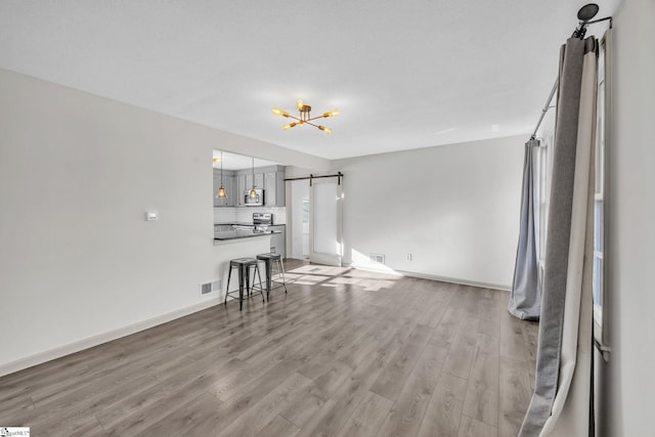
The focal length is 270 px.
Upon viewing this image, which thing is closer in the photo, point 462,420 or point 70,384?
point 462,420

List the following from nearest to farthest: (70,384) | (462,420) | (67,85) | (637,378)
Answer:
(637,378) < (462,420) < (70,384) < (67,85)

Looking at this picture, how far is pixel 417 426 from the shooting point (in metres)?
1.73

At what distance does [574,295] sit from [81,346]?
3966 mm

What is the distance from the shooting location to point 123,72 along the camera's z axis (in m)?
2.33

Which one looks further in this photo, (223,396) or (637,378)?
(223,396)

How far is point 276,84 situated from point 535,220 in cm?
379

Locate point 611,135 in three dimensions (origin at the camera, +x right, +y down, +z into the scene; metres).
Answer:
(1.25, -0.36, 1.18)

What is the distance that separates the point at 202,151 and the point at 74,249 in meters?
1.80

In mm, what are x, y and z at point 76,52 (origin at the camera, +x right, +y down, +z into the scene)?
(-1910, -1261, 2047)

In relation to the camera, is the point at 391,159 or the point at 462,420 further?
the point at 391,159

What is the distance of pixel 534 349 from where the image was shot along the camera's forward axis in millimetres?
2641

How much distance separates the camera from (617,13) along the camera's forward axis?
1127 millimetres

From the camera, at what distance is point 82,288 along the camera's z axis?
2.70m

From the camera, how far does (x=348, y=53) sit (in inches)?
80.8

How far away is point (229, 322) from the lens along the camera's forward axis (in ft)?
10.9

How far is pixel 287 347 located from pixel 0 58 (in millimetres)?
3392

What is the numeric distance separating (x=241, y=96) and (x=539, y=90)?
3052 mm

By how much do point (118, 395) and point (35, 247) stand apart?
156 cm

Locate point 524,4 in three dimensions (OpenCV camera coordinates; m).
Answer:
(1.15, -1.25, 1.57)

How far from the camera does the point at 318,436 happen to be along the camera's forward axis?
5.40 ft

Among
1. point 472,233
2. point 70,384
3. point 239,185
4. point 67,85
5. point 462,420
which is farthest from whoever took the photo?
point 239,185

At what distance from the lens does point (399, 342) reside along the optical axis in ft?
9.28
